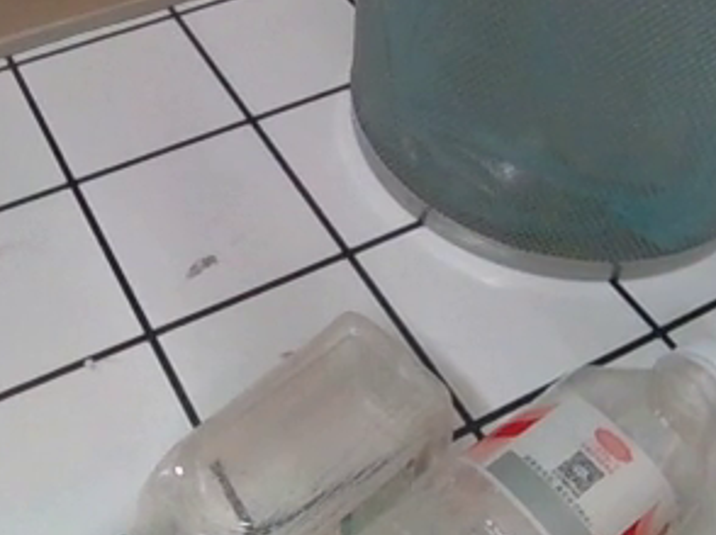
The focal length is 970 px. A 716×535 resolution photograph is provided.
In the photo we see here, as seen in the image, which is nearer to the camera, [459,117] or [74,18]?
[459,117]

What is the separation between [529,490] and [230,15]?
1.121 feet

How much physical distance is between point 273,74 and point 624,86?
235 millimetres

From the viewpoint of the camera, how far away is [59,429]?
38.6cm

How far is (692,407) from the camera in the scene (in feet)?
1.194

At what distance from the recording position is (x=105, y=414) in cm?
39.2

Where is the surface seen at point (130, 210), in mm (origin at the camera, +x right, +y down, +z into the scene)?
(-111, -28, 458)

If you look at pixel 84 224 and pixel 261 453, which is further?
pixel 84 224

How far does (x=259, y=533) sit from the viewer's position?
0.326 meters

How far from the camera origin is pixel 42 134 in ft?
1.585

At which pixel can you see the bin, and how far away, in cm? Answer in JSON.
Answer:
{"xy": [573, 86], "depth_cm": 34.8}

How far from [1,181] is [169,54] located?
4.90 inches

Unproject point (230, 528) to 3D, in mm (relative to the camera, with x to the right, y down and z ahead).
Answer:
(-43, 86, 324)

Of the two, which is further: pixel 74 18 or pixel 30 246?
pixel 74 18

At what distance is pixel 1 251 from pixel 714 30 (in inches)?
12.30

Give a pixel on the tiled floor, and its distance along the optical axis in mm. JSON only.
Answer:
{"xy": [25, 293], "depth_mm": 423}

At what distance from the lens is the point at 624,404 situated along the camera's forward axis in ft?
1.146

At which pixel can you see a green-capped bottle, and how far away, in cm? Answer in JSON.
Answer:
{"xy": [244, 511], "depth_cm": 32.5}

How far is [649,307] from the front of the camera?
0.451 meters

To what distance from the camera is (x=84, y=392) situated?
1.303 ft
